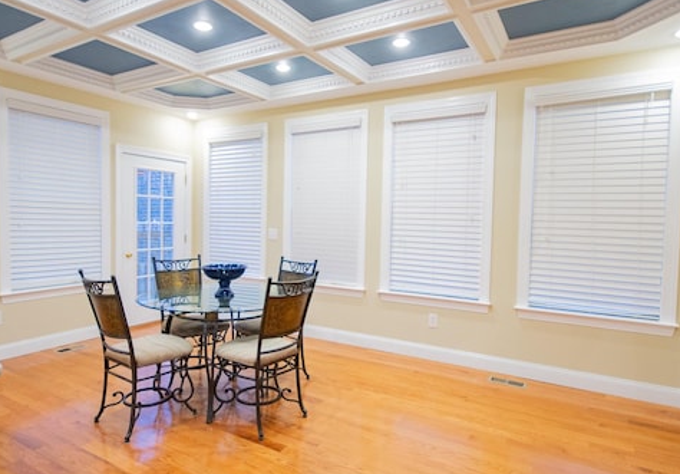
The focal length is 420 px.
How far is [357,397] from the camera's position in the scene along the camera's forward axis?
314cm

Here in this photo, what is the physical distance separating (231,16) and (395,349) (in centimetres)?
319

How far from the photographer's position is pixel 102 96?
4466 mm

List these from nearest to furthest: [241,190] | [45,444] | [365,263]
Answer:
[45,444]
[365,263]
[241,190]

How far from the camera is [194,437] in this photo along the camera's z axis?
2.54 metres

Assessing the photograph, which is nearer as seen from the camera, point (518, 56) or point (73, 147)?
point (518, 56)

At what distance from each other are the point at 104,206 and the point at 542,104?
4.43 meters

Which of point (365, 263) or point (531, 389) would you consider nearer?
point (531, 389)

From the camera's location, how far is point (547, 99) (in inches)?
134

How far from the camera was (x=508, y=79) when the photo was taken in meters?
3.57

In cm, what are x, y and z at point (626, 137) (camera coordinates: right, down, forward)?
(216, -75, 317)

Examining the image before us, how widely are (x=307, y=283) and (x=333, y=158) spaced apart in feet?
6.92

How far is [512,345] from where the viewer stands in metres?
3.60

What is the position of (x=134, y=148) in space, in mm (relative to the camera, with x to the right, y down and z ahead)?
(-2356, -1009, 4781)

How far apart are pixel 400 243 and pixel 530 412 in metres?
1.83

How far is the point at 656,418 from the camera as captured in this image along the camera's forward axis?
287 cm

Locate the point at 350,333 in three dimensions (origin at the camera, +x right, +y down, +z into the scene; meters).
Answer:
(0.11, 1.02, 4.40)

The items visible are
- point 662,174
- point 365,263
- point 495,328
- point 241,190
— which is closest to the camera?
point 662,174

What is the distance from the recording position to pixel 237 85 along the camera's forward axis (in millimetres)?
4101

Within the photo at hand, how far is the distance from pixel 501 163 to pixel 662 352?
185cm

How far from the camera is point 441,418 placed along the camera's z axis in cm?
283

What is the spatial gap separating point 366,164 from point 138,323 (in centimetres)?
323
